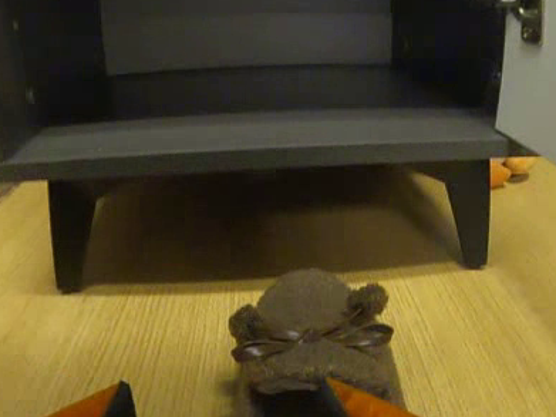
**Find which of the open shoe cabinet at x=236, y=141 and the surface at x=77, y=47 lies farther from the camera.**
surface at x=77, y=47

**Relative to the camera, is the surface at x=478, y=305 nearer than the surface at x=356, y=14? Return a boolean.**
True

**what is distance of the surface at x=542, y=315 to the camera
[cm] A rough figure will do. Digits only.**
29

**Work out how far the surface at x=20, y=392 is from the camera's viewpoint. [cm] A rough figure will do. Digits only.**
23

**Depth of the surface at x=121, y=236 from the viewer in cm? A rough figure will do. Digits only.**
39

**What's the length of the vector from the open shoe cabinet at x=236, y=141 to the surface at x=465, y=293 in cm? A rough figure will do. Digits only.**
20

